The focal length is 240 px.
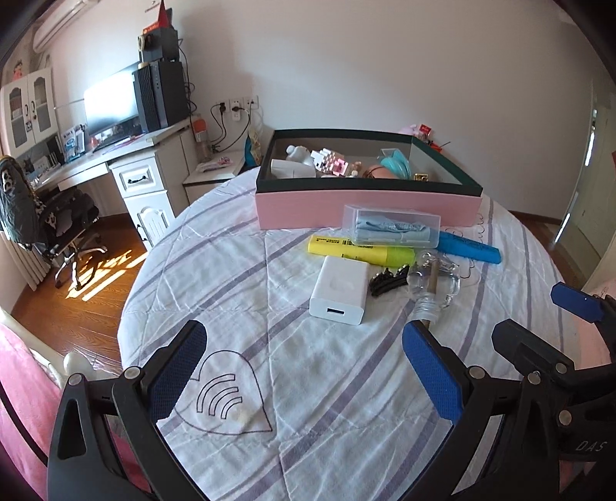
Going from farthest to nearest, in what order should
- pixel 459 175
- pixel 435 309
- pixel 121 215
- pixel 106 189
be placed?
pixel 121 215 → pixel 106 189 → pixel 459 175 → pixel 435 309

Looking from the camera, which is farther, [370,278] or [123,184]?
[123,184]

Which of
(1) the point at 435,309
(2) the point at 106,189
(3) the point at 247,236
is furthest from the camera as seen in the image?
(2) the point at 106,189

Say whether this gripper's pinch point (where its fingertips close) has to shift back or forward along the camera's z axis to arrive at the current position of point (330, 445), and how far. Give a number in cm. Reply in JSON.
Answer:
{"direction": "back", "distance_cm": 3.0}

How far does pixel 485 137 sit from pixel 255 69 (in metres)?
1.61

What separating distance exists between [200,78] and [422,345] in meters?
1.54

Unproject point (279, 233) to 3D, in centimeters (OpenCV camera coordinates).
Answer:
(-2.5, -2.2, 25.3)

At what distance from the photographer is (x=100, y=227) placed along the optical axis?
158.2 cm

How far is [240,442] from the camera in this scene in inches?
3.99

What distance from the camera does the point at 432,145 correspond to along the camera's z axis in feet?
3.85

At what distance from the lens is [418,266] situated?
19.0 cm

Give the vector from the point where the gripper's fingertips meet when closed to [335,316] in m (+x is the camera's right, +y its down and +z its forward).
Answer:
(0.024, 0.011, 0.036)

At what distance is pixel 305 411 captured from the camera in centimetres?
11.8

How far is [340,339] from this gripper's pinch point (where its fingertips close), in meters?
0.04

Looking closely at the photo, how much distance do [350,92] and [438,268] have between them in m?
1.32

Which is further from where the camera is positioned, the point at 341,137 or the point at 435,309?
the point at 341,137

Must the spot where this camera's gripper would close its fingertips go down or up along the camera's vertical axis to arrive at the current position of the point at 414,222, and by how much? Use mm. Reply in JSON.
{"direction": "up", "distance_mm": 64}

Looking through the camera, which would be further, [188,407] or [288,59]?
[288,59]

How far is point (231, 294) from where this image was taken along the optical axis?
18.8 centimetres

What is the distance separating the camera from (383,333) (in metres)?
0.16

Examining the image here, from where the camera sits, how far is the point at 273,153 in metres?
0.35

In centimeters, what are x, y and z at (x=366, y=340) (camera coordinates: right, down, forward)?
(4.5, 6.1, 15.6)

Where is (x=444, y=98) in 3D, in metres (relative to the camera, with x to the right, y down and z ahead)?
(0.902, -0.986, 1.062)

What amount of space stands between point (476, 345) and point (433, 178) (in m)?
0.30

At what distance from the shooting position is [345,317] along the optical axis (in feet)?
0.54

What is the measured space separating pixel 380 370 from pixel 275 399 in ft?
0.23

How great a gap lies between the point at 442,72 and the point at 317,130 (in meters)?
1.35
